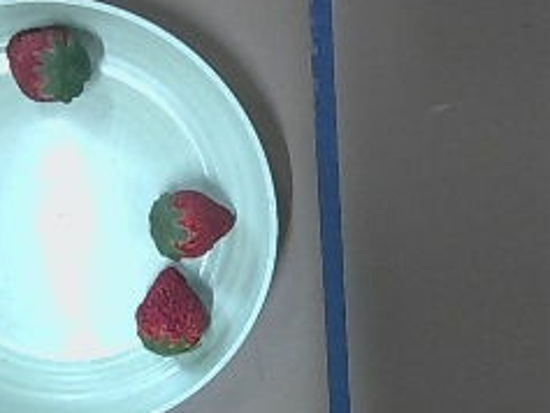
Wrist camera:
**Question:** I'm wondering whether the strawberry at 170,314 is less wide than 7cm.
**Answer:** yes

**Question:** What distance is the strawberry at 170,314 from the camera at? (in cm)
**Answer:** 47.4cm

